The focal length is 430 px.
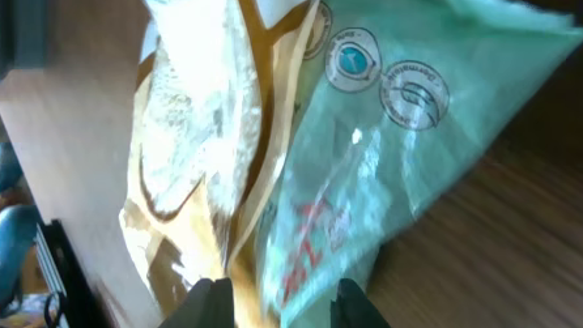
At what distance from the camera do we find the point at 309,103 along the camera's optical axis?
0.344ft

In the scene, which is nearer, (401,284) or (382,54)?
(382,54)

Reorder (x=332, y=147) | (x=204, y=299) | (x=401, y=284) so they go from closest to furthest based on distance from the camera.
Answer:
(x=204, y=299)
(x=332, y=147)
(x=401, y=284)

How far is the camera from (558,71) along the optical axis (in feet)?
0.321

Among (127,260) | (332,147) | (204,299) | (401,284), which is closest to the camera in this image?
(204,299)

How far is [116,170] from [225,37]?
0.222m

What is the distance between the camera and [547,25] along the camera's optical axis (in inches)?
3.12

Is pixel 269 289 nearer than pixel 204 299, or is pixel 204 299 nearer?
pixel 204 299

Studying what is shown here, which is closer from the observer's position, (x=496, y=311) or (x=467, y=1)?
(x=467, y=1)

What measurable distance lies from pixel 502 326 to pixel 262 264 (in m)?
0.067

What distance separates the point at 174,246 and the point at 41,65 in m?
0.329

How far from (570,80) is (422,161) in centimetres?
3.8

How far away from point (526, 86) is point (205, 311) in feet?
0.243

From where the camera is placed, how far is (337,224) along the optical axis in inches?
4.26

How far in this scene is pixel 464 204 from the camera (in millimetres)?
120

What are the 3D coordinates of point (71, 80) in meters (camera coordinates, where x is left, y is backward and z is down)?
(0.192, -0.356, -0.073)

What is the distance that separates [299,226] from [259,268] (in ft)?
0.073

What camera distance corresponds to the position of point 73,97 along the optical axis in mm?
357

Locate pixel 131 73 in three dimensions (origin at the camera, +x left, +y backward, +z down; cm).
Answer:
(10.2, -26.3, -5.8)

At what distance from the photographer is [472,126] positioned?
0.292 feet

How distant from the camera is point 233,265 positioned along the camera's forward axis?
0.133 metres

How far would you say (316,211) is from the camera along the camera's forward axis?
0.111m

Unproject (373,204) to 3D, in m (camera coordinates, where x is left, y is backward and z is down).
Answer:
(-0.019, -0.102, 0.009)
